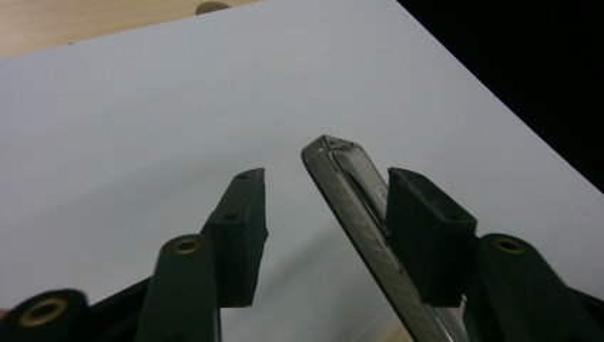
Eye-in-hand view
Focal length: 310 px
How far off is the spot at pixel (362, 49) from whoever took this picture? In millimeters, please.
About 359 mm.
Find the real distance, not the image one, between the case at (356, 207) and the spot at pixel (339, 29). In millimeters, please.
About 319 mm.
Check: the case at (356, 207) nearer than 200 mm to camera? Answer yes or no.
Yes.
